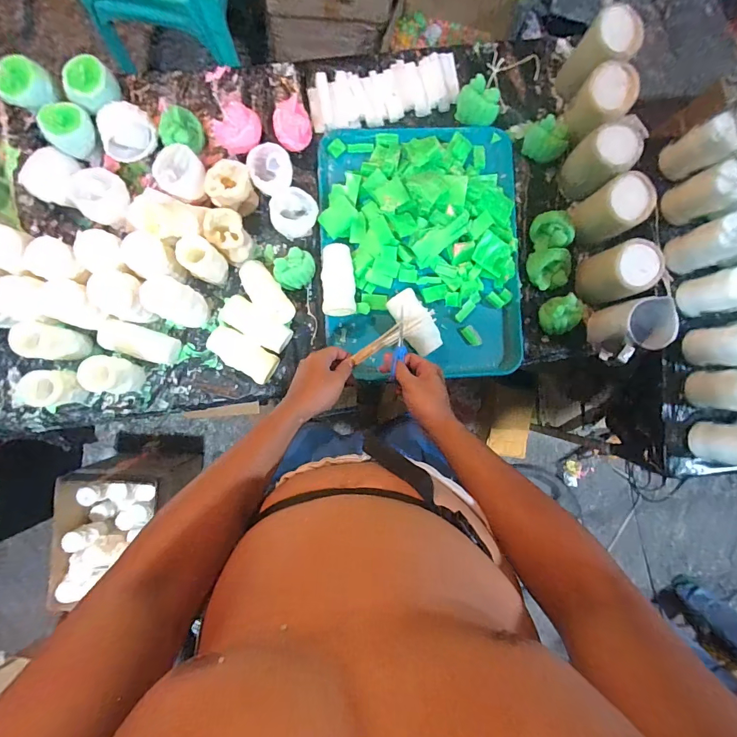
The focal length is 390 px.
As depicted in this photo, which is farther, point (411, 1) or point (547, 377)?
point (411, 1)

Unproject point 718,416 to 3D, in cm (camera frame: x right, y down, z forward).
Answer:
(62.4, 8.5, 68.1)

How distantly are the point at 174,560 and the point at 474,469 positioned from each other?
1.085 ft

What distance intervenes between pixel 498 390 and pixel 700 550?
101.0cm

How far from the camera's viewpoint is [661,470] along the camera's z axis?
657 millimetres

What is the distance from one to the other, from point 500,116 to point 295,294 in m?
0.487

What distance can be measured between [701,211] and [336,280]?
0.588 metres

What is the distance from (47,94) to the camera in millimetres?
623

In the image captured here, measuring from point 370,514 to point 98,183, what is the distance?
0.658 meters

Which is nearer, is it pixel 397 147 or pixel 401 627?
pixel 401 627

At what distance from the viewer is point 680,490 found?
4.518ft

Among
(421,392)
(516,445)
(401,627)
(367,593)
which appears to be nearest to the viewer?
(401,627)

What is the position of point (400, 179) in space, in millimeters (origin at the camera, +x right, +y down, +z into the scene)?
(54, -321, 664)

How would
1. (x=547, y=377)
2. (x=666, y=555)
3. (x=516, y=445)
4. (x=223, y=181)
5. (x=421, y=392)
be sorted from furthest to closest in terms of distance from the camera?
(x=666, y=555), (x=516, y=445), (x=547, y=377), (x=223, y=181), (x=421, y=392)

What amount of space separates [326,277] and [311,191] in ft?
0.532

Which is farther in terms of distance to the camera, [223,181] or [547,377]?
[547,377]

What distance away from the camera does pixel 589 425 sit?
3.283 feet

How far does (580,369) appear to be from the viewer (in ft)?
3.280

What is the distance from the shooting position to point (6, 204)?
66.2 centimetres

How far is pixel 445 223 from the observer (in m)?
0.653

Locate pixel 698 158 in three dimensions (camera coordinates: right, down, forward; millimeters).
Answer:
(501, -319, 584)

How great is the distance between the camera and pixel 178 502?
1.292 ft

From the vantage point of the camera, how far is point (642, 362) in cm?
68.0
